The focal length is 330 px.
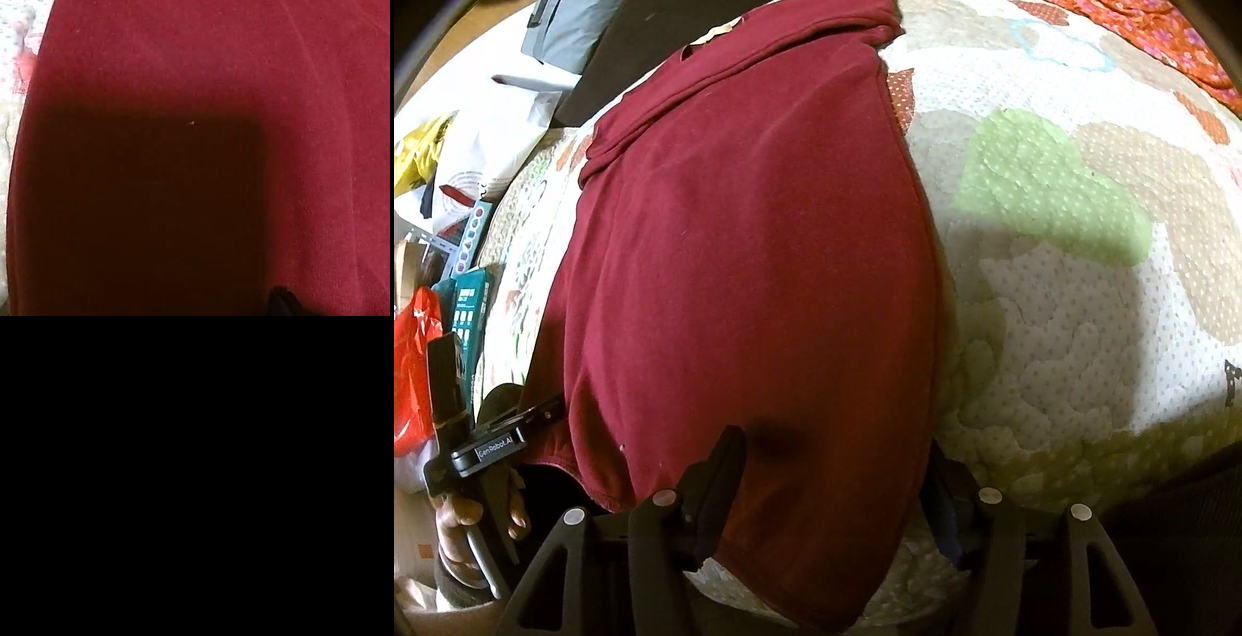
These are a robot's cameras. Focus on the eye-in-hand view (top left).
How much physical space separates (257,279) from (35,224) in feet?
0.237

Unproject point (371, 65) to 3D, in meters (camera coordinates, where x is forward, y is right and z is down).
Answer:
(0.164, 0.102, -0.057)

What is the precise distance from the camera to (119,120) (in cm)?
10.6

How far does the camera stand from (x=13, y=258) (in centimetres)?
7.7

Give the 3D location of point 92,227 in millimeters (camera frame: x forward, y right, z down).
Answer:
(91, -30, 20)

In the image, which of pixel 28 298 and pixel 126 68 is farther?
pixel 126 68

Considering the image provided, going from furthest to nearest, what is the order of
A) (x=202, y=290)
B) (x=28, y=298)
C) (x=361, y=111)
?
(x=361, y=111) > (x=202, y=290) > (x=28, y=298)

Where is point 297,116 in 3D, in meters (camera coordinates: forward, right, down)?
(0.130, 0.042, -0.018)

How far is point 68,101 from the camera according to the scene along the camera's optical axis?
102 millimetres

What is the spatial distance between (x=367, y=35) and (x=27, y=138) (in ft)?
0.634

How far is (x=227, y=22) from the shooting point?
5.49 inches

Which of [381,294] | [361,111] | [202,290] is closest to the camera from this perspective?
[202,290]

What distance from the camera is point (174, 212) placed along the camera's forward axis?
0.329 ft

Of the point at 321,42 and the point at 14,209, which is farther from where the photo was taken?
the point at 321,42

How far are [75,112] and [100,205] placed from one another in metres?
0.032

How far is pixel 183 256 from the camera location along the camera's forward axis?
0.316ft

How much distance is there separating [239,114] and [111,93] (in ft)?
0.153

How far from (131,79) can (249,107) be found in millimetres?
45

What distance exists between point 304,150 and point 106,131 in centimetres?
7.5

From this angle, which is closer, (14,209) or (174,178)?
(14,209)

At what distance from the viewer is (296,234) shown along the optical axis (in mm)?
112

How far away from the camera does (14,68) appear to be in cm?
10.8

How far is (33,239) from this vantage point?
0.081 meters
